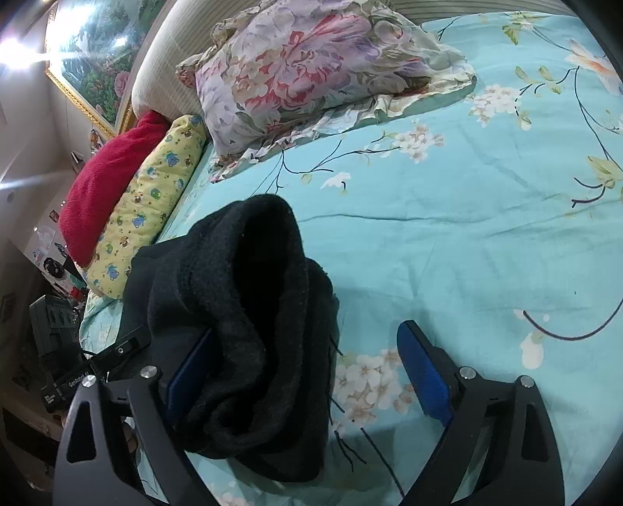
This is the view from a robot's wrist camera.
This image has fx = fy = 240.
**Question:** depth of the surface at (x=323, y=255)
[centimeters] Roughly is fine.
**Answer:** That's 16 cm.

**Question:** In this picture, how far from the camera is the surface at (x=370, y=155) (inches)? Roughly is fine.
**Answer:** About 7 in.

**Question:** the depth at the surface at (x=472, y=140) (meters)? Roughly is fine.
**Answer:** The depth is 0.13 m.

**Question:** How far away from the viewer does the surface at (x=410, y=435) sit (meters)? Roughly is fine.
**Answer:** I'd estimate 0.08 m.

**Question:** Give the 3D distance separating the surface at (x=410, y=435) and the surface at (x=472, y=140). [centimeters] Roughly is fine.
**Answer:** roughly 19 cm

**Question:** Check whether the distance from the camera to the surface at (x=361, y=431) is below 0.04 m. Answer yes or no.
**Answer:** no

